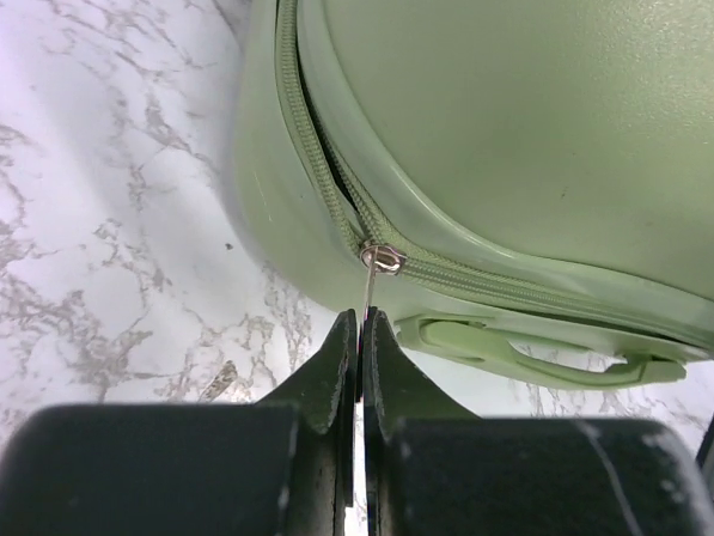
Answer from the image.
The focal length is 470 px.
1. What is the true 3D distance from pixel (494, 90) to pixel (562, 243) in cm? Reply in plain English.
Taking depth into account, pixel (494, 90) and pixel (562, 243) are 5.6cm apart.
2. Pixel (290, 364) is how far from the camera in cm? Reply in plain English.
Measured from the camera, pixel (290, 364) is 25.1cm away.
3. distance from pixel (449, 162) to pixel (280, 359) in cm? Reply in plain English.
The straight-line distance between pixel (449, 162) and pixel (280, 359) is 15.5cm.
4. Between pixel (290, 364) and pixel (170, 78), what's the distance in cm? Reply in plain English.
Pixel (170, 78) lies at a distance from pixel (290, 364) of about 17.1cm.
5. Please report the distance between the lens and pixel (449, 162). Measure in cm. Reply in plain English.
Pixel (449, 162) appears at a camera distance of 13.3cm.
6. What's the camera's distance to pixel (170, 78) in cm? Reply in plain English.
The z-distance from the camera to pixel (170, 78) is 26.0cm.
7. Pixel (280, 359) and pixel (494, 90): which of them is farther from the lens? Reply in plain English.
Between pixel (280, 359) and pixel (494, 90), the one lying at greater depth is pixel (280, 359).
